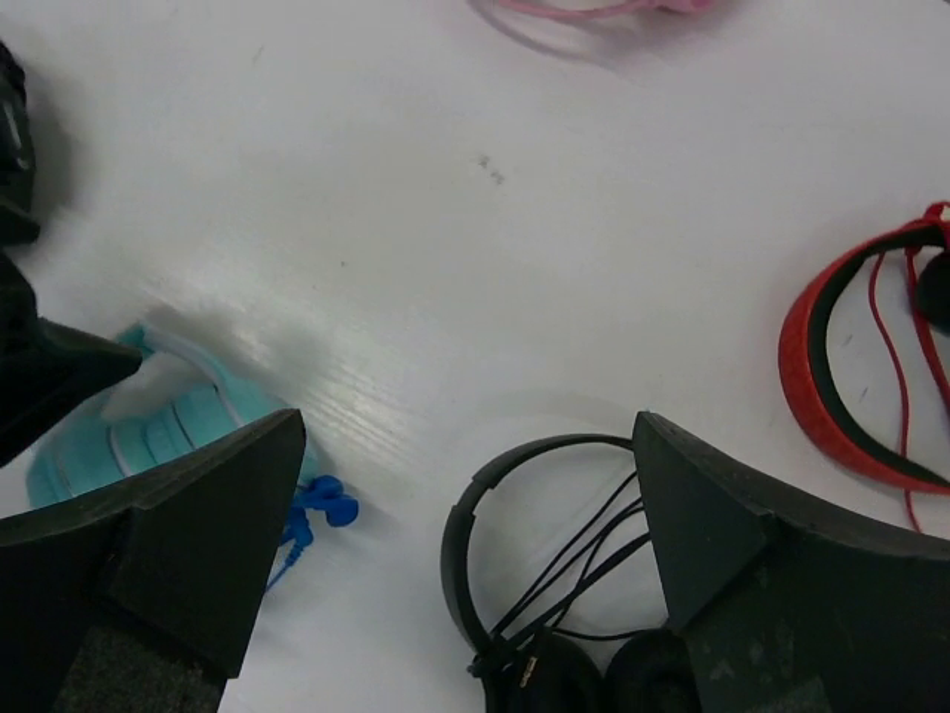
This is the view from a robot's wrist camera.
Query: Distance the end effector must still advance to draw level with the red-banded headset located at [809, 386]? A rough figure will do. Write numbers in words.
Result: Twelve centimetres.
Query: Work out how far left or right the black wired headset located at [557, 684] is from the claw. A rough figure will do. Write numbers in words.
Result: Four centimetres to the right.
Query: Which direction, left or right, aligns the end effector with the red-banded headset located at [809, 386]?
Result: Right.
